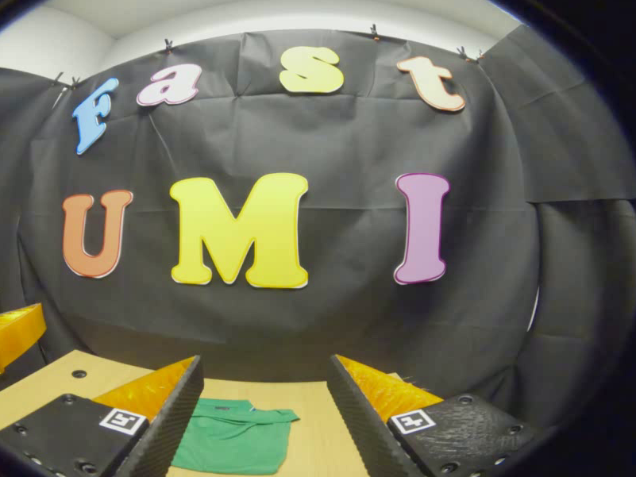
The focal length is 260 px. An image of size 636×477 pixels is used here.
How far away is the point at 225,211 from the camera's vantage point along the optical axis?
1.914 feet

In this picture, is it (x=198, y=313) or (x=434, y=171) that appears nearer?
(x=198, y=313)

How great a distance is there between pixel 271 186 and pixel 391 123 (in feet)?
1.322

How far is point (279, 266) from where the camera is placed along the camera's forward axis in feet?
1.941

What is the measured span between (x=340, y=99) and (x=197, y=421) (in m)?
1.017

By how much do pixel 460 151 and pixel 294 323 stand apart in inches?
28.16

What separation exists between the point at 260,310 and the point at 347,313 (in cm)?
21.5

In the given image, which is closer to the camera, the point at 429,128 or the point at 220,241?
the point at 220,241

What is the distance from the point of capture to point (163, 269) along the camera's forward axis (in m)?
0.560

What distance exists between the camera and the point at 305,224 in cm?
59.9

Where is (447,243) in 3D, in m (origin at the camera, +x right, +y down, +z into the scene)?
(0.346, 0.010, 0.611)

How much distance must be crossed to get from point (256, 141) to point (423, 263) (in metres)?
0.549

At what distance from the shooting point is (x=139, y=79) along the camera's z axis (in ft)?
1.823

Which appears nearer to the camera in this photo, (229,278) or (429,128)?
(229,278)

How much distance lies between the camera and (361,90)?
64.1 cm

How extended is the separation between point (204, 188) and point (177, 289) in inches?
11.98

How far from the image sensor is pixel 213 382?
0.578m

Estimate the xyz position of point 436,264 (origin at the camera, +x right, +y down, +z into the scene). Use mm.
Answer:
(311, 71, 607)

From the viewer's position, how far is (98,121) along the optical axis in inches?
20.77

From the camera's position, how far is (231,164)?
0.590 meters

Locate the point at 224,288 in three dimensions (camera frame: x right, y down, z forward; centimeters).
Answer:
(-22.6, 14.0, 58.0)
